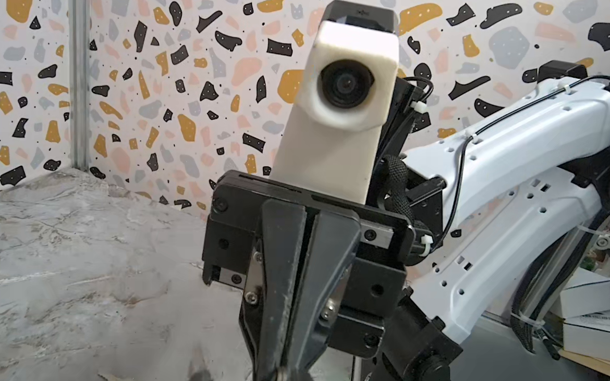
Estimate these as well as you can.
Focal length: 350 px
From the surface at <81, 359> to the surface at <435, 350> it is 407 millimeters.
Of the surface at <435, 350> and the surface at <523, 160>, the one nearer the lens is the surface at <523, 160>.
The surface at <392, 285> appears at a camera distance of 185 millimeters.
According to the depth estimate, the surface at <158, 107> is 754 millimeters from the camera.
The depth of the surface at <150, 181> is 818 millimeters.
